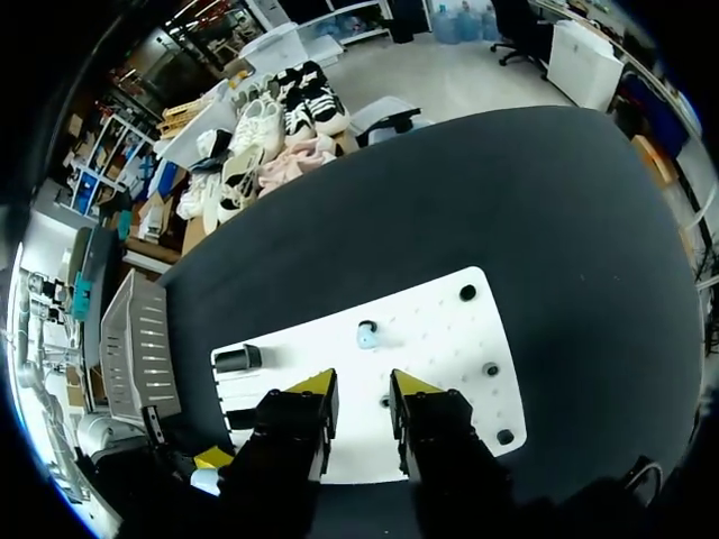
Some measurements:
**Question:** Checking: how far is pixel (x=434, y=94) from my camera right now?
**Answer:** about 118.9 centimeters

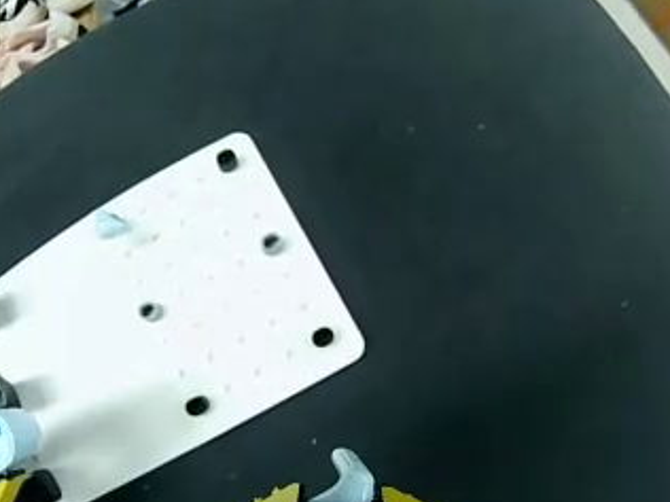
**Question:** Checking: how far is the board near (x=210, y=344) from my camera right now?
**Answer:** about 24.1 centimeters

